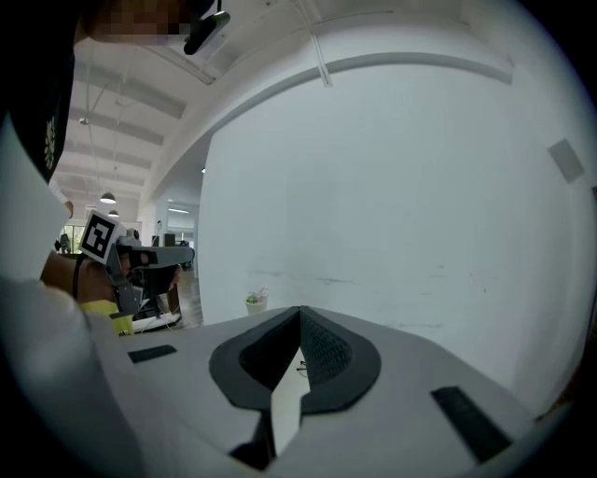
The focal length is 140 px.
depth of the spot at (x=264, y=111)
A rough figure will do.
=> Roughly 69 centimetres.
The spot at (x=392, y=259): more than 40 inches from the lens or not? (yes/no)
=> No.
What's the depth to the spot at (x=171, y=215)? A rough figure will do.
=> Roughly 346 centimetres.
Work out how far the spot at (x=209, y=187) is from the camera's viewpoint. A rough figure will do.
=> Roughly 90 centimetres.
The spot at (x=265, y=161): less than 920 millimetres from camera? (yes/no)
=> Yes.
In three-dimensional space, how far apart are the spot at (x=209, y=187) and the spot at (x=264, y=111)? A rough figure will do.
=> Roughly 64 centimetres.
